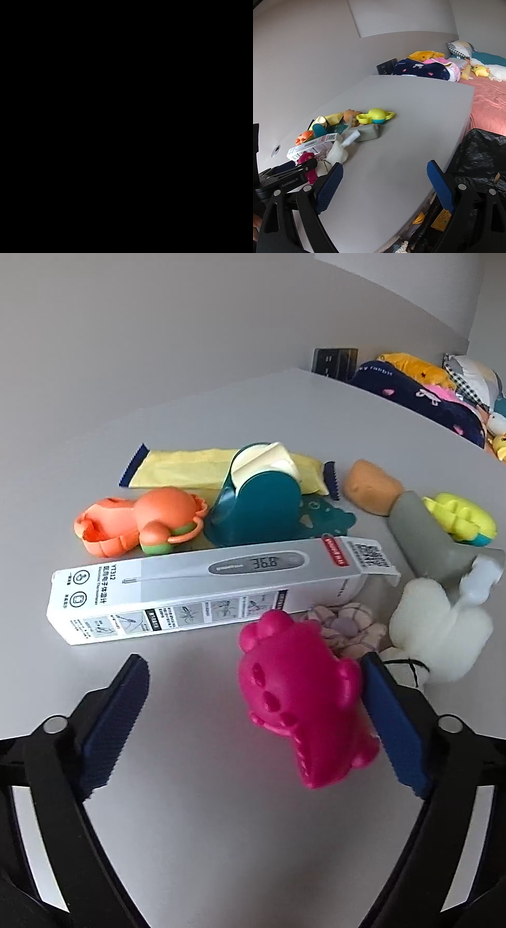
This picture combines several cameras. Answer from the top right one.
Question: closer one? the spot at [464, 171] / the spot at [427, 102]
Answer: the spot at [427, 102]

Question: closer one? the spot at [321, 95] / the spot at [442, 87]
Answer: the spot at [442, 87]

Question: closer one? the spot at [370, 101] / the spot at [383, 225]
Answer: the spot at [383, 225]

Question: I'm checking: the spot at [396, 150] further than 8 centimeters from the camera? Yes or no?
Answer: yes

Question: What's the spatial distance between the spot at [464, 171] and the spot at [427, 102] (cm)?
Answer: approx. 28.3 centimeters

